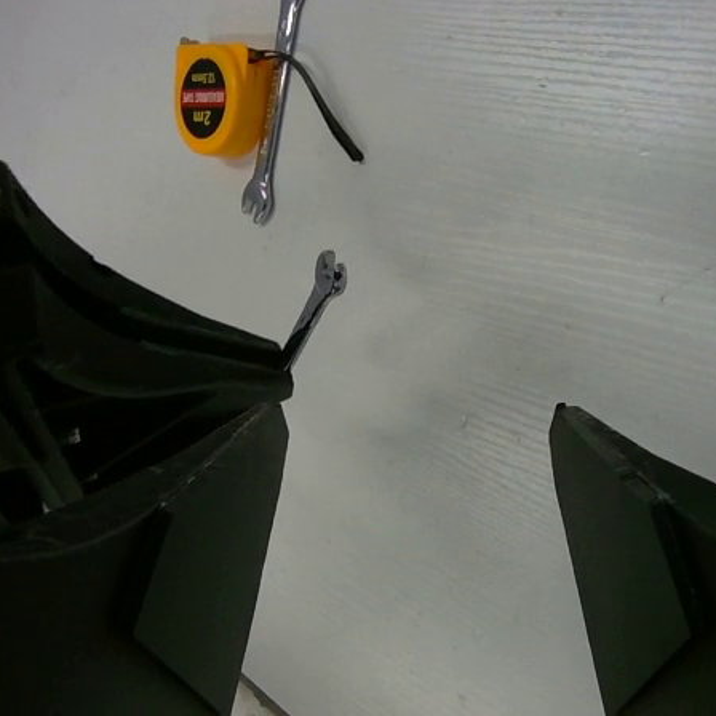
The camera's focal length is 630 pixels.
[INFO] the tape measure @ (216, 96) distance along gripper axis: 210 mm
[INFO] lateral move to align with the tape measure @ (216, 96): Left 100 mm
